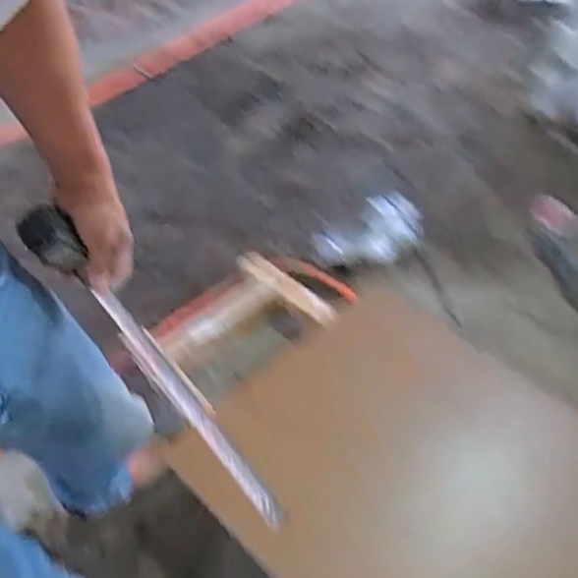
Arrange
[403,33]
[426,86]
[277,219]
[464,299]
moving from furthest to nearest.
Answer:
1. [403,33]
2. [426,86]
3. [277,219]
4. [464,299]

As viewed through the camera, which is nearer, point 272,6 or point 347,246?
point 347,246

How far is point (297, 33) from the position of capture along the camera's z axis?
2.229 meters

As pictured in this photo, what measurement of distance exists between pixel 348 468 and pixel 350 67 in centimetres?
143.8

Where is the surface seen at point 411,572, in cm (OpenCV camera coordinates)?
(21.6, 49.9, 105.1)

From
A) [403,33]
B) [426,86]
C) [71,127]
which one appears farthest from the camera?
[403,33]

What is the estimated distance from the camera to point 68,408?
644 mm

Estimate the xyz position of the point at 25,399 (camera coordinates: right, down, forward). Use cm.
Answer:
(-26.0, 10.9, 58.8)

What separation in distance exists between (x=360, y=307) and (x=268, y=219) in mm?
438

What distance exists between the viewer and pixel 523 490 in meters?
1.100

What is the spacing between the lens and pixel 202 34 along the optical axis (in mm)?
2156

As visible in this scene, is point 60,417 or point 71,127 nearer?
point 71,127

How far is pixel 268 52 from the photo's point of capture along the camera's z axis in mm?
2168

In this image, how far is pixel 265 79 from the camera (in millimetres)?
2082

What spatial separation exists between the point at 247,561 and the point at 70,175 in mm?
798

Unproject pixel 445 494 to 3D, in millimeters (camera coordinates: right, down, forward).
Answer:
(297, 390, 1130)

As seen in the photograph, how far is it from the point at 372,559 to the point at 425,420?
30.2 centimetres

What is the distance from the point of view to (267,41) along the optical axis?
7.222ft

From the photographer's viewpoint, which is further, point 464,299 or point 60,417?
point 464,299

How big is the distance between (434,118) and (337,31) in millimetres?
617

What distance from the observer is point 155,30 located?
209.6cm

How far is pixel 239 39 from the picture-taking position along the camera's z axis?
2192 mm

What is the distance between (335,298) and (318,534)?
57.3 cm
